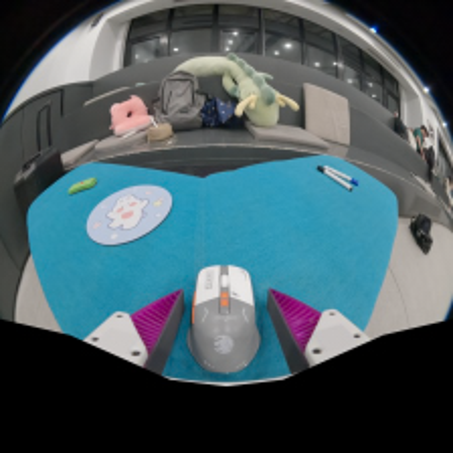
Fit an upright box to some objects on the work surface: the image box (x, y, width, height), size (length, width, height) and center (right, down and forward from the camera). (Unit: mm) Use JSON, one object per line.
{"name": "gray computer mouse", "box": [186, 265, 75, 109], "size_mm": [117, 67, 44], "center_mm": [-1, 90, 160]}

